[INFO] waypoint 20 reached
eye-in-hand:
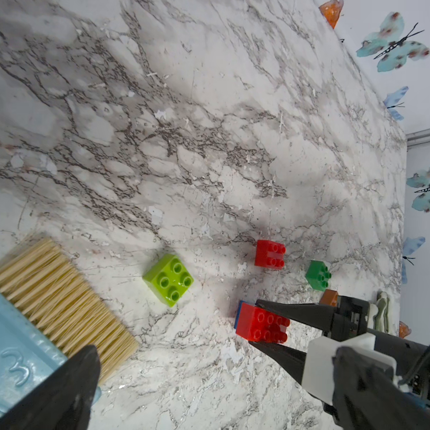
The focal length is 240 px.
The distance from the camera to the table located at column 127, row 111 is 8.4 inches.
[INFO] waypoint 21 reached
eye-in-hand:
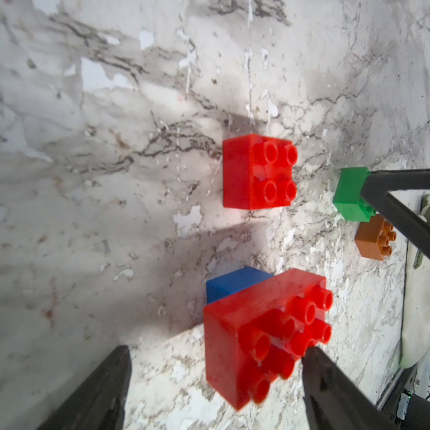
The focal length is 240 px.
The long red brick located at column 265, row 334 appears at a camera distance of 3.4 inches.
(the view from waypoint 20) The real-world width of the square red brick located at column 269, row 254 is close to 1.5 inches.
